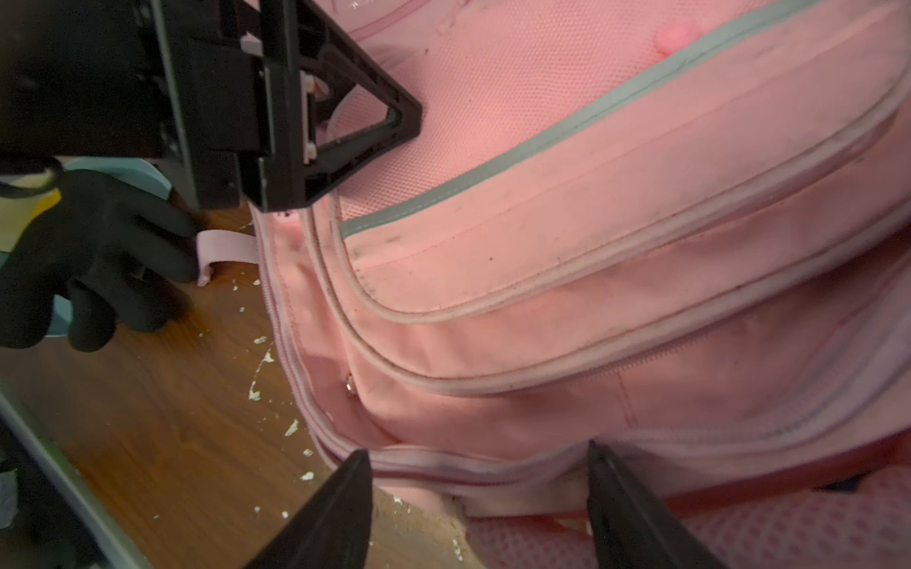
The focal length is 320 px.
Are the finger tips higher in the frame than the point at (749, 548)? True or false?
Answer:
True
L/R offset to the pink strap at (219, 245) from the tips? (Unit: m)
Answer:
Left 0.181 metres
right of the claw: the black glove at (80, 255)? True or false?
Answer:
False
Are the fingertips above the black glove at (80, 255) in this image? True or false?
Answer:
False
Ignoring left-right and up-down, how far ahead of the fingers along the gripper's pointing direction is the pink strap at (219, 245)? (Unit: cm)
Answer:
Roughly 16.7 centimetres
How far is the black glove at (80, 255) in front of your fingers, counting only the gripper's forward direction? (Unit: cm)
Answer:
Roughly 15.5 centimetres
